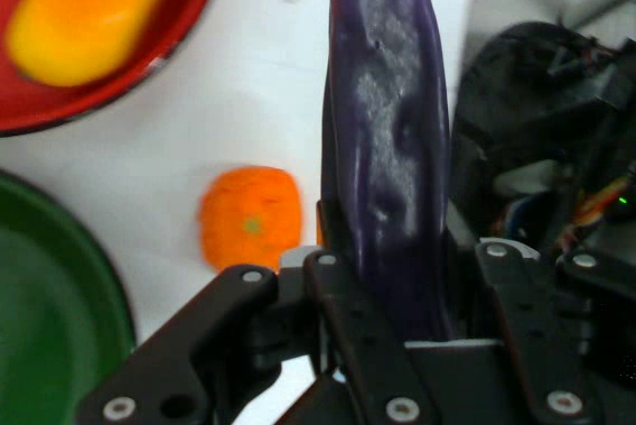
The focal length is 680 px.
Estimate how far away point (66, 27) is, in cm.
33.0
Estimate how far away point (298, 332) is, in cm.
14.9
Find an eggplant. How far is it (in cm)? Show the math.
Position in the image: (384, 125)
Edge pixels: (332, 116), (447, 108)
Size in pixels = √((447 − 332)² + (116 − 108)²) = 115 px
Real size ≈ 3.0 cm
Depth = focal length × real size ÷ size in pixels = 680 × 3.0 ÷ 115 = 17.7 cm
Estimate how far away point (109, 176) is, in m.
0.371
